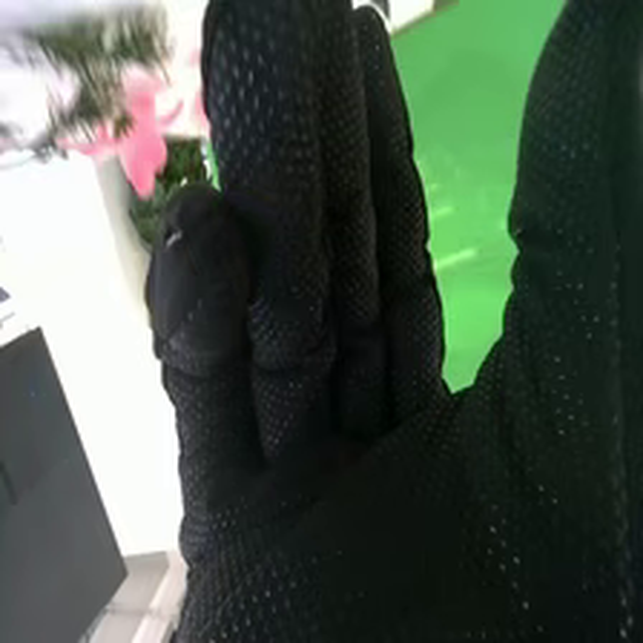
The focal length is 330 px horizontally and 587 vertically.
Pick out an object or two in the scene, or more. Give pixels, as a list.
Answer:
- pink flower [144,136]

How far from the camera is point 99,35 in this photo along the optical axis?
0.150 metres
